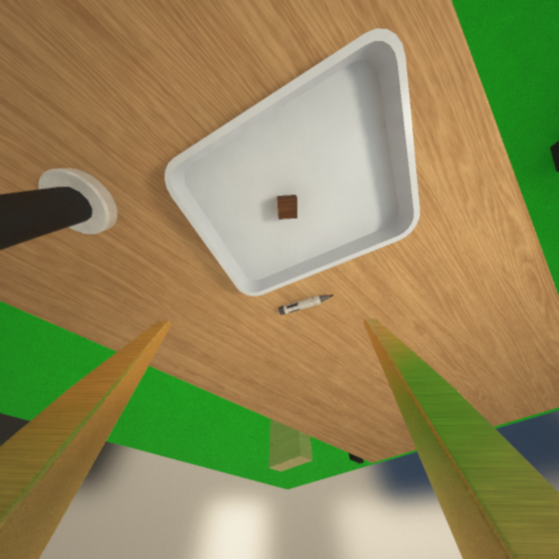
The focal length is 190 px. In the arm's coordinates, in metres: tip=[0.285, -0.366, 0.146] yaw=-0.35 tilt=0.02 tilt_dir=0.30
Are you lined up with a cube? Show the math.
Cube: pixel (287, 207)
Where the gripper would land: (274, 214)
Offset right in the picture ≈ 0.020 m
Offset up in the picture ≈ 0.015 m
Picture right, in the arm's axes = (cos(yaw), sin(yaw)) = (cos(-0.35), sin(-0.35)) = (0.939, -0.343)
Picture up, in the arm's axes = (-sin(yaw), cos(yaw)) = (0.343, 0.939)
Move = offset right * picture right + offset up * picture up = 0.020 * (0.939, -0.343) + 0.015 * (0.343, 0.939) = (0.024, 0.007) m
Target = tip + move = (0.285, -0.366) + (0.024, 0.007) = (0.309, -0.359) m
Distance to move = sqrt(0.024^2 + 0.007^2) = 0.025 m
Lined up (within 0.02 m)? 0.025 >= 0.02, so no
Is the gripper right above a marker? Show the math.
Marker: pixel (302, 303)
Where the gripper would land: (274, 214)
Offset right in the picture ≈ 0.051 m
Offset up in the picture ≈ -0.171 m
Picture right, in the arm's axes = (cos(yaw), sin(yaw)) = (cos(-0.35), sin(-0.35)) = (0.939, -0.343)
Picture up, in the arm's axes = (-sin(yaw), cos(yaw)) = (0.343, 0.939)
Move = offset right * picture right + offset up * picture up = 0.051 * (0.939, -0.343) + (-0.171) * (0.343, 0.939) = (-0.011, -0.178) m
Target = tip + move = (0.285, -0.366) + (-0.011, -0.178) = (0.274, -0.544) m
Distance to move = sqrt((-0.011)^2 + (-0.178)^2) = 0.178 m
Lined up (within 0.02 m)? 0.178 >= 0.02, so no
